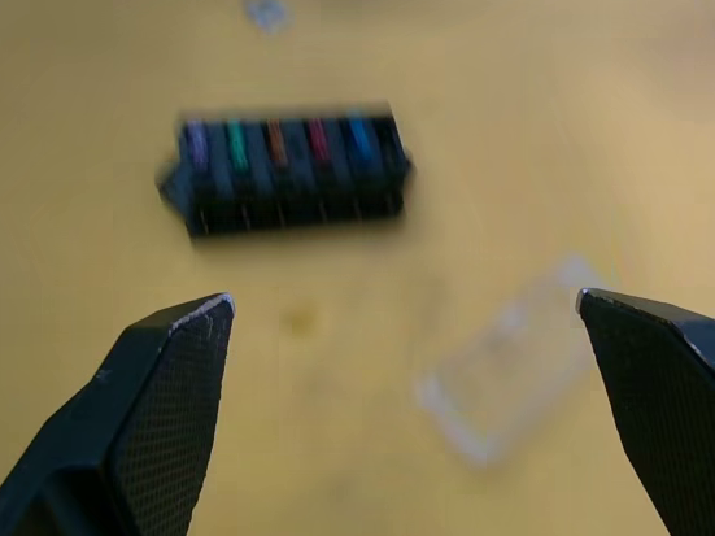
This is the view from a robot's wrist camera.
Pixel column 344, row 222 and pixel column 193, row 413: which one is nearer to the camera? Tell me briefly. It looks like pixel column 193, row 413 is nearer.
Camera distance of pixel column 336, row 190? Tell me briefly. The camera is 0.20 m from pixel column 336, row 190.
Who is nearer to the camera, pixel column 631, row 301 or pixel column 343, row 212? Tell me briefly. Pretty sure it's pixel column 631, row 301.
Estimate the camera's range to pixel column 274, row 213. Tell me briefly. I'd say 0.20 m.
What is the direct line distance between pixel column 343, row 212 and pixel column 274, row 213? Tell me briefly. Looks like 0.03 m.
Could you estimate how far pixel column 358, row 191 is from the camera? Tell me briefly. Somewhere near 0.20 m.
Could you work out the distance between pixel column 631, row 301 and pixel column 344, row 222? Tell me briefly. Straight line: 0.13 m.
